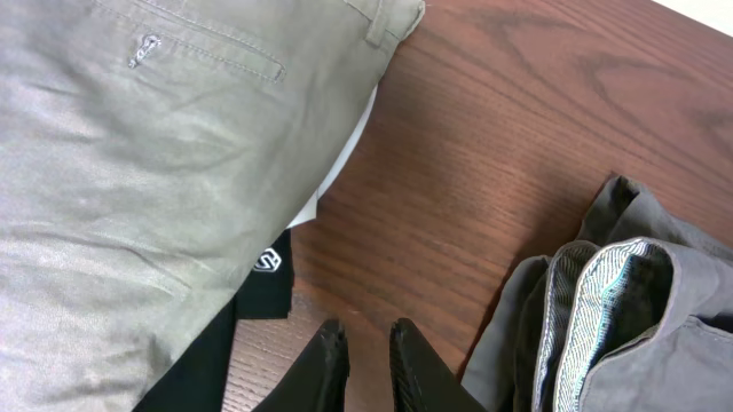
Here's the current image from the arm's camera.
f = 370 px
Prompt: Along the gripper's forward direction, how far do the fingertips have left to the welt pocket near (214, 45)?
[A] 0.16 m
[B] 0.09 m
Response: [A] 0.16 m

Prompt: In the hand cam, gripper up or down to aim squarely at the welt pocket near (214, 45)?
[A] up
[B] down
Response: [A] up

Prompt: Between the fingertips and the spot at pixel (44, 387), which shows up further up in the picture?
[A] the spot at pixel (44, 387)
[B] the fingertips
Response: [B] the fingertips

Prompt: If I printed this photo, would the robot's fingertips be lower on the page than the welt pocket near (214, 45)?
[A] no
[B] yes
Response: [B] yes

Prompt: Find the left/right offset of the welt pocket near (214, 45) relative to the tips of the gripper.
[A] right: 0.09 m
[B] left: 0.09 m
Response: [B] left: 0.09 m

